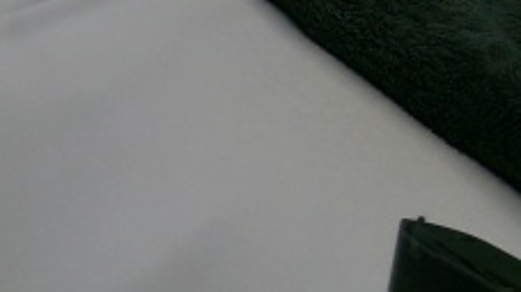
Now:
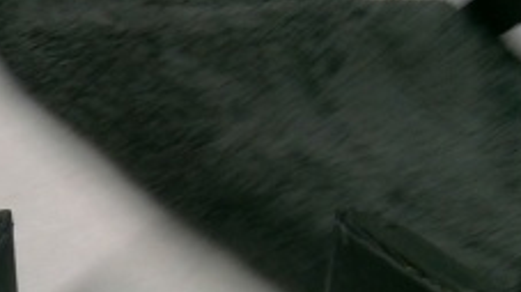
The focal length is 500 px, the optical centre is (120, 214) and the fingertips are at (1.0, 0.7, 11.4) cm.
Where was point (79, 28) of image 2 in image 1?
out of view
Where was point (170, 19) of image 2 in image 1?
out of view
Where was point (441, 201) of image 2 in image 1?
out of view
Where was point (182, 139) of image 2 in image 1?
[448, 80]
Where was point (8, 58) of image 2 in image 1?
[311, 16]
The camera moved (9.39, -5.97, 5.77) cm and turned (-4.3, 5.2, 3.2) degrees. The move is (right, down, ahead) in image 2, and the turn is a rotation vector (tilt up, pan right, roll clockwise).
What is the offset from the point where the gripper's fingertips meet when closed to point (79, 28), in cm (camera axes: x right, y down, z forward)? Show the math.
In image 1: out of view, so can't triangulate
Depth ≈ 16.5 cm
Right of the camera = (x - centre x) * depth / focal length = (79 - 120) * 16.5 / 500 = -1.4 cm
Down from the camera = (y - centre y) * depth / focal length = (28 - 214) * 16.5 / 500 = -6.1 cm
From the fingertips = (right, down, depth) - fingertips = (-1.4, -6.1, 16.5) - (1.0, 0.7, 11.4) = (-2.4, -6.8, 5.1) cm
Between the fingers? no
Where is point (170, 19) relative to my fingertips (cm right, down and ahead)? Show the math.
In image 1: out of view, so can't triangulate
Depth ≈ 16.9 cm
Right of the camera = (x - centre x) * depth / focal length = (170 - 120) * 16.9 / 500 = 1.7 cm
Down from the camera = (y - centre y) * depth / focal length = (19 - 214) * 16.9 / 500 = -6.6 cm
From the fingertips = (right, down, depth) - fingertips = (1.7, -6.6, 16.9) - (1.0, 0.7, 11.4) = (0.7, -7.3, 5.5) cm
Between the fingers? no
